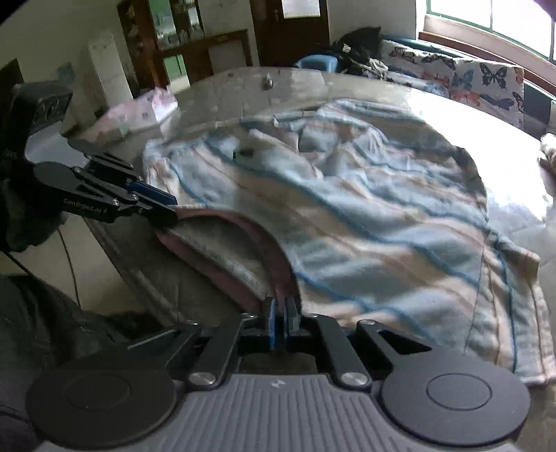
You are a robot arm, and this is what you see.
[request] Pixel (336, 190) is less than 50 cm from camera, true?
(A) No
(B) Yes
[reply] (B)
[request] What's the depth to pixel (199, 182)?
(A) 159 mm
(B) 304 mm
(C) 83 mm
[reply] (B)
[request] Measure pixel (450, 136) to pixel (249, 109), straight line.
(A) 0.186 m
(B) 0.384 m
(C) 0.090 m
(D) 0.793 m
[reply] (B)
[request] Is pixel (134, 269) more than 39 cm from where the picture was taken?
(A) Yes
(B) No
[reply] (B)
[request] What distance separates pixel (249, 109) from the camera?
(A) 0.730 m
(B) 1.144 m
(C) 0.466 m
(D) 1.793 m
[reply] (C)
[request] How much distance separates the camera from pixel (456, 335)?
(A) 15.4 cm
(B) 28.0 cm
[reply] (A)
